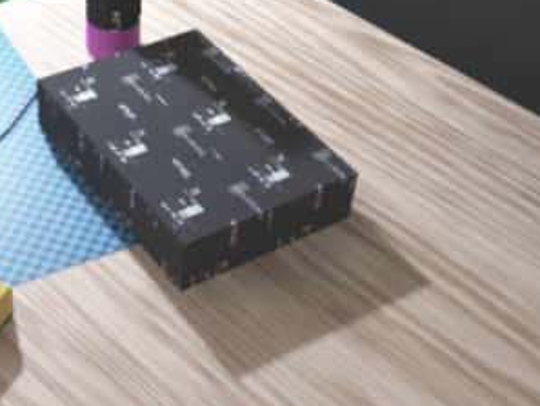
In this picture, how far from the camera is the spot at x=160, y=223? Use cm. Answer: 93.7 cm
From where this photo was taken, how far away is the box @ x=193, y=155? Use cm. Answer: 100.1 cm
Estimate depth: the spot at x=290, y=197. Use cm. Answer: 97.3 cm
